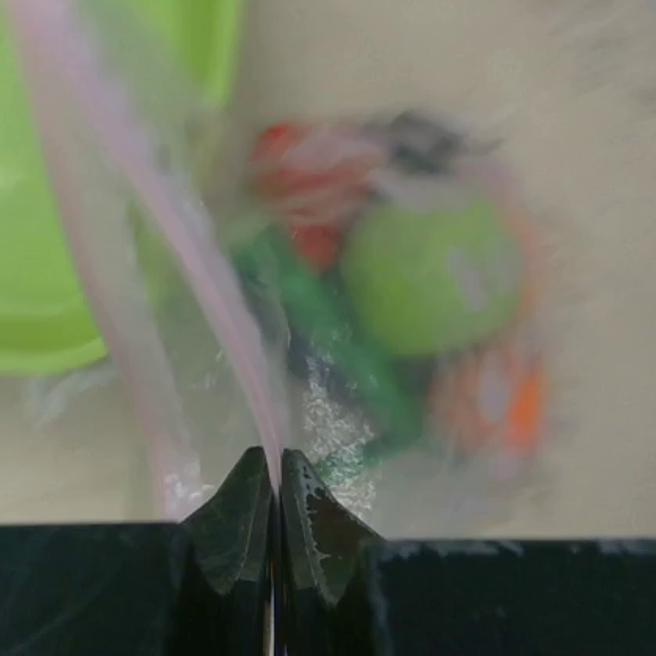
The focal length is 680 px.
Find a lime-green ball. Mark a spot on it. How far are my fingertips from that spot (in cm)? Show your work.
Where the fingertips would meet: at (277, 456), depth ≈ 14.6 cm
Lime-green ball: at (429, 263), depth ≈ 39.9 cm
Forward = object depth − fingertip depth = 39.9 − 14.6 = 25.3 cm
Right of the fingertips ≈ 8.6 cm
Down from the fingertips ≈ -5.1 cm
Distance = √(forward² + right² + down²) = √(25.3² + 8.6² + (-5.1)²) = 27.2 cm
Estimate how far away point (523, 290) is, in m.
0.416
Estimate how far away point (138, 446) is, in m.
0.367
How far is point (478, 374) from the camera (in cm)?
40.7
